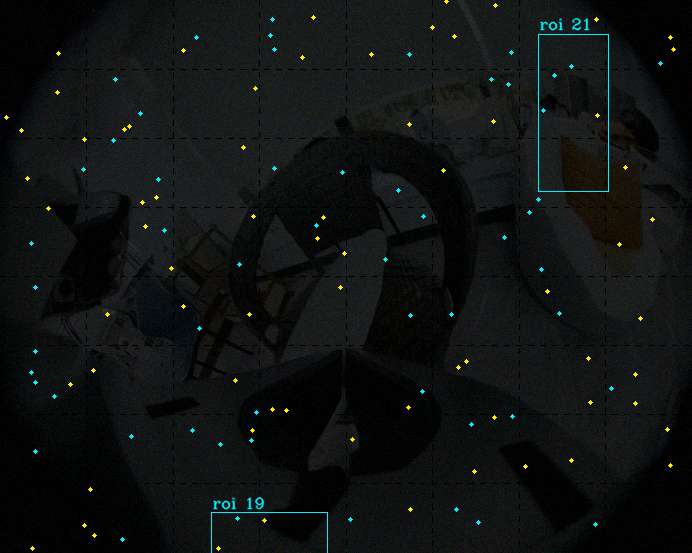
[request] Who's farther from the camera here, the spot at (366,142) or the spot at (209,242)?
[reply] The spot at (209,242), I'd say.
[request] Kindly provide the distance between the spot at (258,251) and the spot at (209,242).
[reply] I get 1064 mm.
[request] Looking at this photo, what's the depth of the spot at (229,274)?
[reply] Estimated at 375 mm.
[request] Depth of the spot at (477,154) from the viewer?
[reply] Around 474 mm.
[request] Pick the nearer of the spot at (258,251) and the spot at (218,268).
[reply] The spot at (258,251) is closest.
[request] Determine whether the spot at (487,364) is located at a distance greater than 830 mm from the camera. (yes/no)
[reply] no
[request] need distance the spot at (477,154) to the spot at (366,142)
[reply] Around 572 mm.
